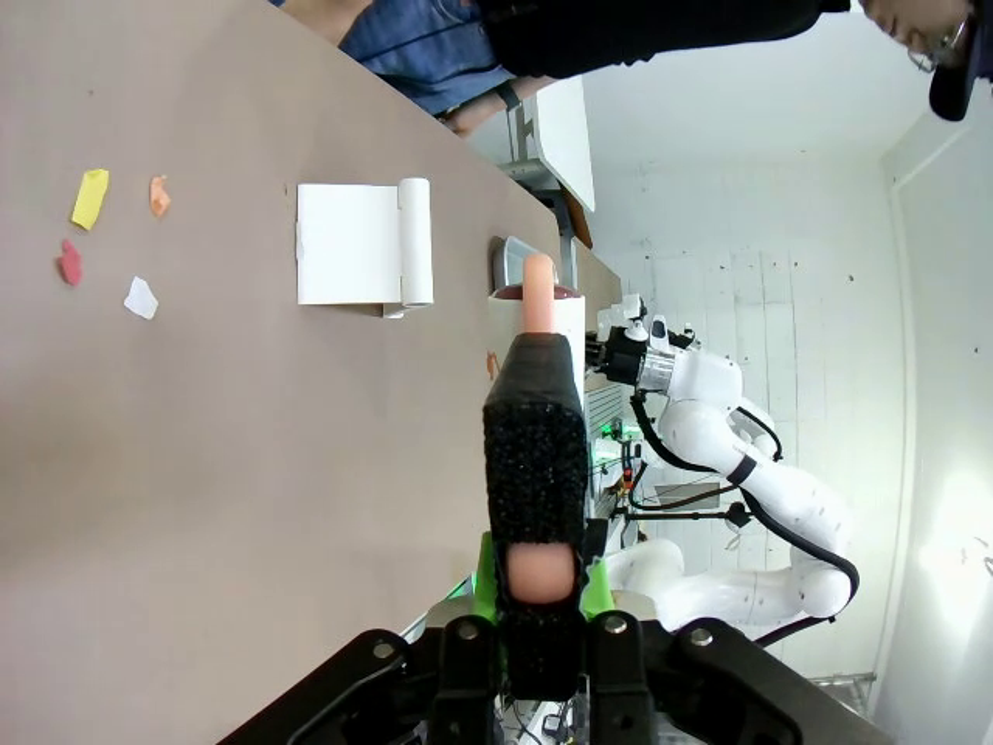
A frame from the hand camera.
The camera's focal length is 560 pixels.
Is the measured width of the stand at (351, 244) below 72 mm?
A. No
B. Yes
A.
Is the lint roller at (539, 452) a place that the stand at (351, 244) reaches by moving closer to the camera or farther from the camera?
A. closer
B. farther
A.
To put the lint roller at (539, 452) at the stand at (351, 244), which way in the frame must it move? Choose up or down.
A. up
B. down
A.
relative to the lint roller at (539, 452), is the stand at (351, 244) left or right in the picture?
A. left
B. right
A.
